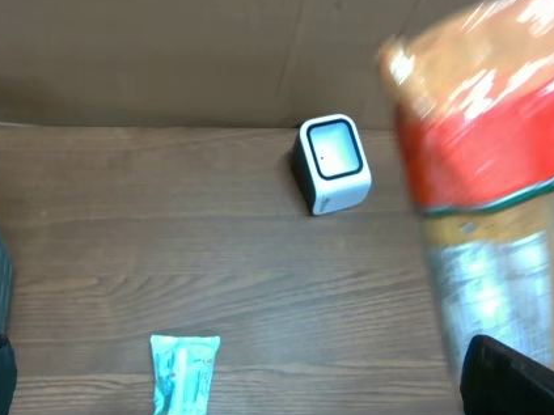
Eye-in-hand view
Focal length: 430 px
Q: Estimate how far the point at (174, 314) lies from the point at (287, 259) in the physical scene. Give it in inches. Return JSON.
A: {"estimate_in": 6.9}
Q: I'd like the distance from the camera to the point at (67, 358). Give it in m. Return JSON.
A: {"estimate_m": 0.496}
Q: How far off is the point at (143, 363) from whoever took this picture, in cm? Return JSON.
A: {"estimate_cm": 51.0}
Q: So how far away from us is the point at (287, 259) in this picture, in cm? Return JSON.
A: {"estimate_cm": 61.2}
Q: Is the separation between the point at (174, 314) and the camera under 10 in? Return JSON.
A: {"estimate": false}
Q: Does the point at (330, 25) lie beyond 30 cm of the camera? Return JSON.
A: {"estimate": true}
